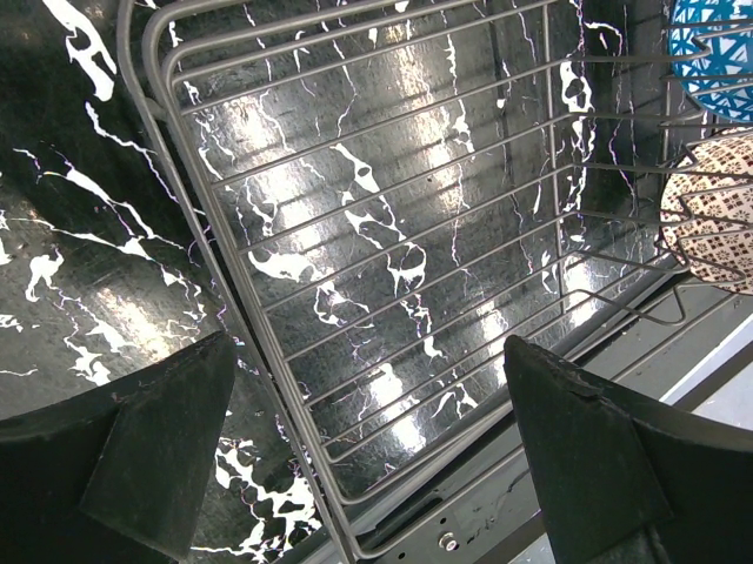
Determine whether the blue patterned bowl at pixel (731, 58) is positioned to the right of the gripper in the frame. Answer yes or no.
yes
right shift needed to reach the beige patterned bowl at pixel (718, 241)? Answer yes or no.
yes
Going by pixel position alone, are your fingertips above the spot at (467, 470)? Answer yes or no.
yes
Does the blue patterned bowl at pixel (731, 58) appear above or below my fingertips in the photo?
above
